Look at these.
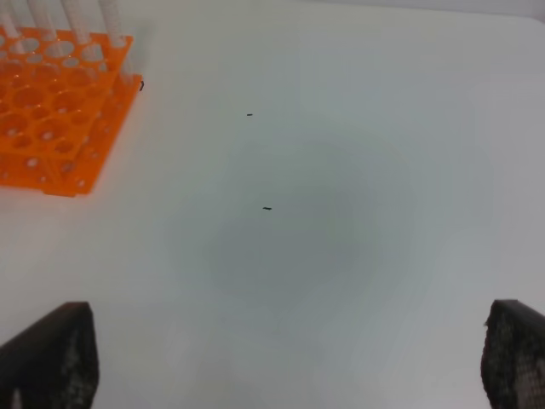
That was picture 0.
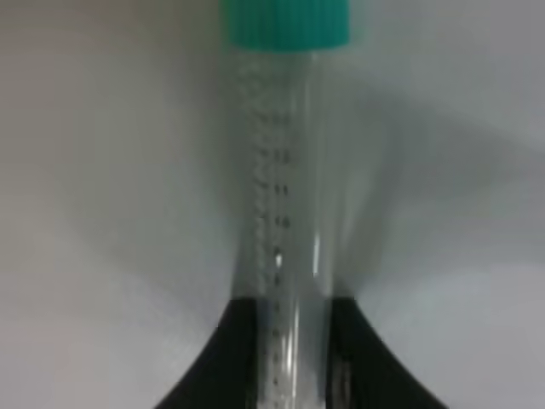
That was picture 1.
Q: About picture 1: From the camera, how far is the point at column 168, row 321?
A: 4.7 inches
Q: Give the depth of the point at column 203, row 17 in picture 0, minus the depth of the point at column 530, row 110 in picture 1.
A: 22.5 inches
